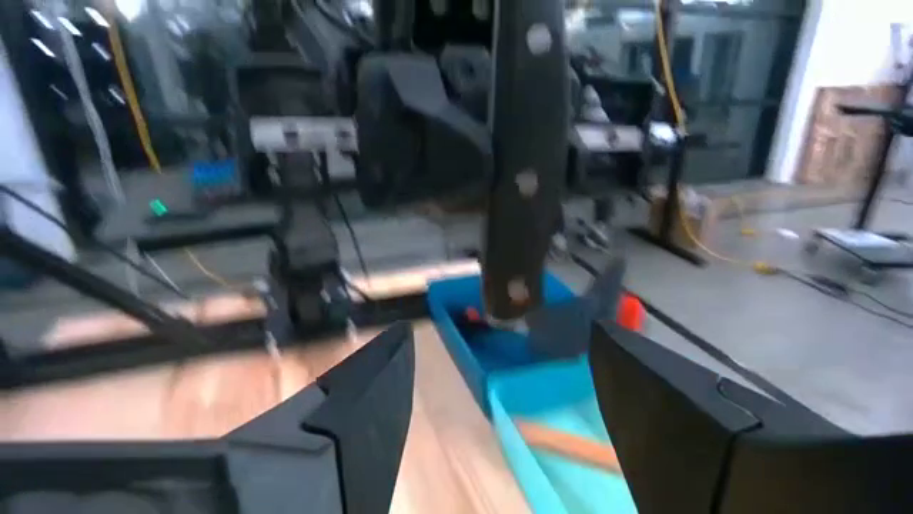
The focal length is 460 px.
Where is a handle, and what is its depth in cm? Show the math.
Position in the image: (519, 170)
Edges: (492, 159), (564, 163)
Span in the image = √((564 − 492)² + (163 − 159)²) = 72 px
True span ≈ 2.0 cm
Depth = focal length × true span ÷ span in the image = 460 × 2.0 ÷ 72 = 12.8 cm
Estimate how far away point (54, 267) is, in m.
0.512
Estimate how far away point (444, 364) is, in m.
0.602
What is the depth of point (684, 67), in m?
3.673
